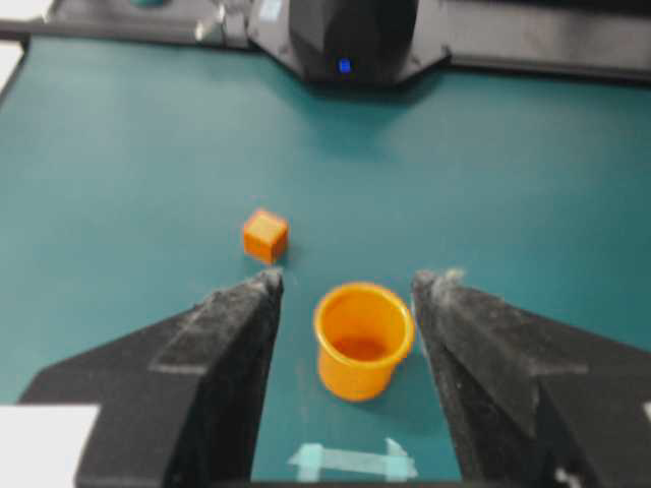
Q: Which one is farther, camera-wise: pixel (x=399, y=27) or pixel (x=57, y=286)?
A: Pixel (x=399, y=27).
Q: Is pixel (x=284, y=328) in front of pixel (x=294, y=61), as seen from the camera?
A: Yes.
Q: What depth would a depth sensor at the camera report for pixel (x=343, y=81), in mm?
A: 581 mm.
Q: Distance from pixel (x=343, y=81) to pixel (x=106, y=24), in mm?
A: 247 mm.
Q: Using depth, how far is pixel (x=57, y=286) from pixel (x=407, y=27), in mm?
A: 368 mm.
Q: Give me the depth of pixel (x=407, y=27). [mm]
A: 592 mm.
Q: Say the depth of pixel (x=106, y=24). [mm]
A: 642 mm.
